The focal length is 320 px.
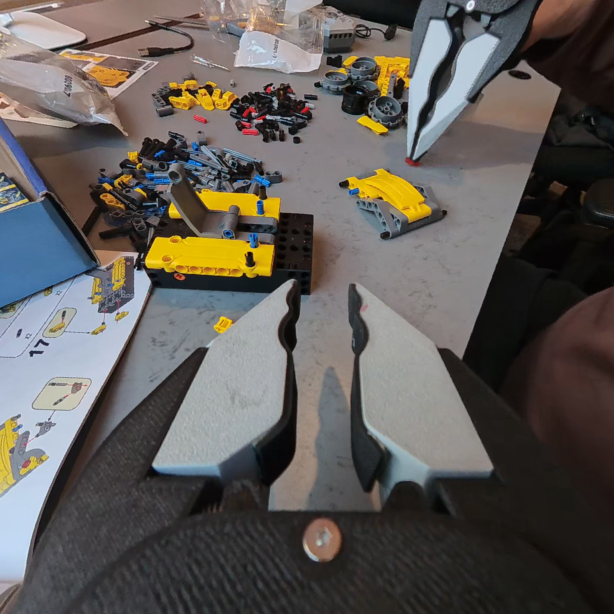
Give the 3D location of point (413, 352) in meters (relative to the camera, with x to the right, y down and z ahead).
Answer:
(0.031, 0.013, 0.090)

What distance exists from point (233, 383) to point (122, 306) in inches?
6.37

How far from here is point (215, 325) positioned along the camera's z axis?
0.199 metres

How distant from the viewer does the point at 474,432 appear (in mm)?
68

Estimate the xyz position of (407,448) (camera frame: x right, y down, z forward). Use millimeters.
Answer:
(21, 30, 65)

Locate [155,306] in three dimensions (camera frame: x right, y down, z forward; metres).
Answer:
(-0.097, 0.000, 0.214)

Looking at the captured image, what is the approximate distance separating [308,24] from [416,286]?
469 mm

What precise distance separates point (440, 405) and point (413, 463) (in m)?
0.018

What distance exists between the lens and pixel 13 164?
0.295 meters

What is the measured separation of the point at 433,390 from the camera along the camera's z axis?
0.078 m

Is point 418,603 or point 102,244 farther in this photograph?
point 102,244

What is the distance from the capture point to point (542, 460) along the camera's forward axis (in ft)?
0.201

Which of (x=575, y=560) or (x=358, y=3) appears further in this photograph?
(x=358, y=3)

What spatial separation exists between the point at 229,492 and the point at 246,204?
0.652 feet

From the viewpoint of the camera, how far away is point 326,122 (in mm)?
372

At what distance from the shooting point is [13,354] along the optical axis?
187 mm

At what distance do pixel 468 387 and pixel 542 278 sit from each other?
0.370m

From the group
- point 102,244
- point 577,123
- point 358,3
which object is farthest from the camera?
point 577,123

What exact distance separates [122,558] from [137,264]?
0.209 metres

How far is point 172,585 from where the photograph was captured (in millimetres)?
45

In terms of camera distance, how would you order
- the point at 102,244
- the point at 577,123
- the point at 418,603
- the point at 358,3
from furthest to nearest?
the point at 577,123 → the point at 358,3 → the point at 102,244 → the point at 418,603

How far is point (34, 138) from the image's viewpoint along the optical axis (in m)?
0.328

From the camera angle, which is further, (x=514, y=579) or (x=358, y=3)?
(x=358, y=3)
